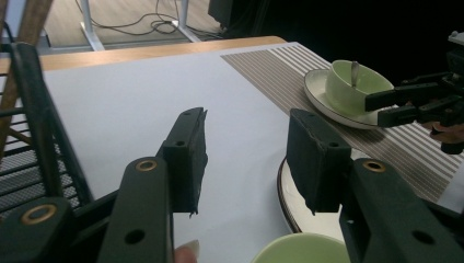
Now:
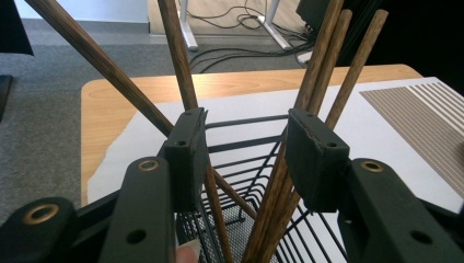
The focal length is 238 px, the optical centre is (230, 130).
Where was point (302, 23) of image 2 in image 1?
[217, 24]
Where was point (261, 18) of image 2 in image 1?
[174, 22]
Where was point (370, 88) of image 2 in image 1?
[232, 52]
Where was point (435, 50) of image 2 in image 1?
[320, 31]
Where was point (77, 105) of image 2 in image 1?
out of view
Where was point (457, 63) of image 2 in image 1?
[337, 39]
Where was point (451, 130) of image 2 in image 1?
[300, 77]
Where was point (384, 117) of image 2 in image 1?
[240, 73]
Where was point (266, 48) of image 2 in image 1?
hidden
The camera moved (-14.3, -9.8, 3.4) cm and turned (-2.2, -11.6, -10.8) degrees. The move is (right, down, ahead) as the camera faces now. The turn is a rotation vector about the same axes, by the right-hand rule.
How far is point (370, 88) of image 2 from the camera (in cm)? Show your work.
Same point in image 1: (232, 52)
Lens distortion: small
Corrected for the turn = (232, 52) rotated by (2.2, 11.6, 10.8) degrees = (297, 46)
Disparity in x = 297 − 370 = -73 px
Pixels from centre = 297 − 230 = 67 px
Depth = (focal length × move right − pixels from centre × move ahead) ÷ disparity = (238 × (-14.3) − 67 × 3.4) ÷ (-73) = (-3403.4 − 227.8) ÷ (-73) = -3631.2 ÷ (-73) = 49.7 cm
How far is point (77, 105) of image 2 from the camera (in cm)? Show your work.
Same point in image 1: out of view, so can't triangulate
Estimated depth ≈ 109.0 cm
